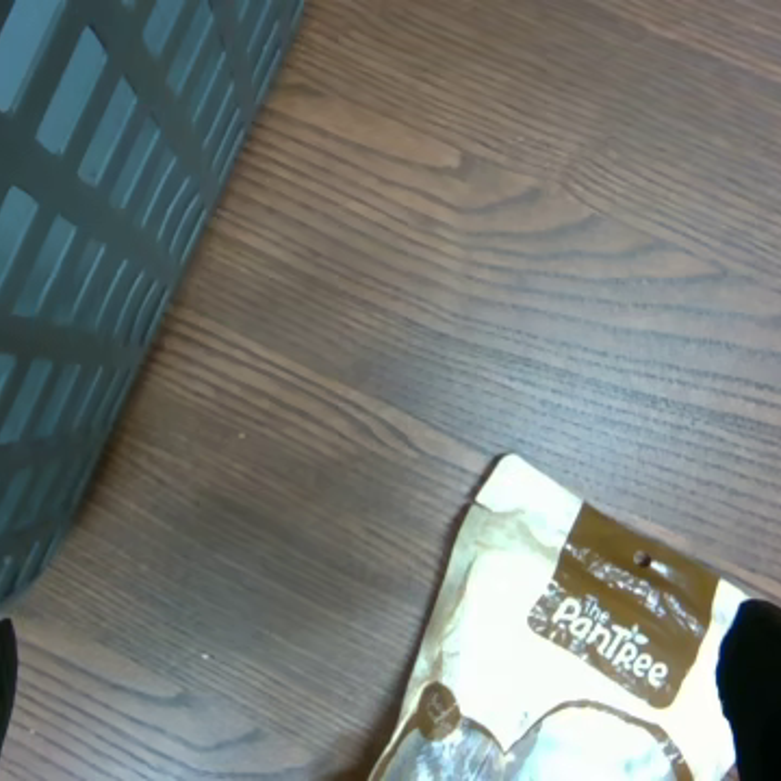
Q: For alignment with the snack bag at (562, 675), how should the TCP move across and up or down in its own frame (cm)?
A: Move 9.5 cm to the right and 17.0 cm down.
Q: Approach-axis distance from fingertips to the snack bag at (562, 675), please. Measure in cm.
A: 14.7 cm along the approach axis.
